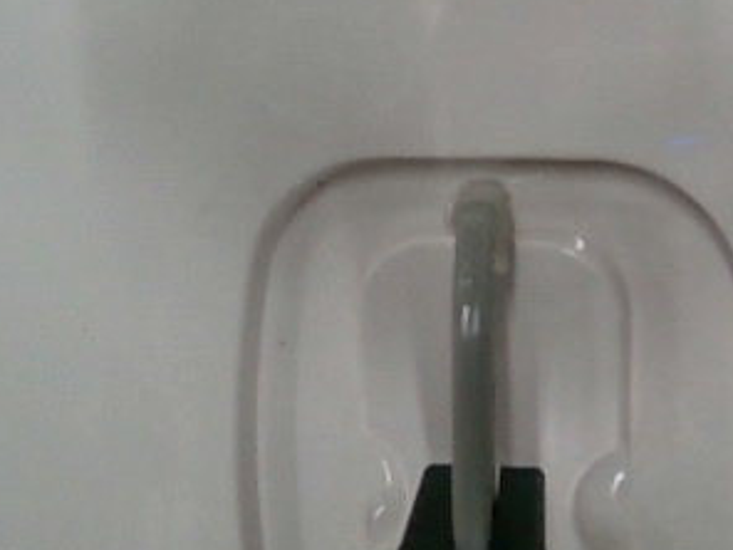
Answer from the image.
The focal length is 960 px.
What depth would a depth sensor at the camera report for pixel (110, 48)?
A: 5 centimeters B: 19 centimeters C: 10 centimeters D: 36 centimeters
B

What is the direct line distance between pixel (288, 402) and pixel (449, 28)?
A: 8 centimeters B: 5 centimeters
A

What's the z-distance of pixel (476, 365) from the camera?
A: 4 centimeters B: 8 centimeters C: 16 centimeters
C

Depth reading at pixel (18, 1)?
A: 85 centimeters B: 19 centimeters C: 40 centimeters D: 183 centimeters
B

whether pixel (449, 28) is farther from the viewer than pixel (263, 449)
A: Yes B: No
B

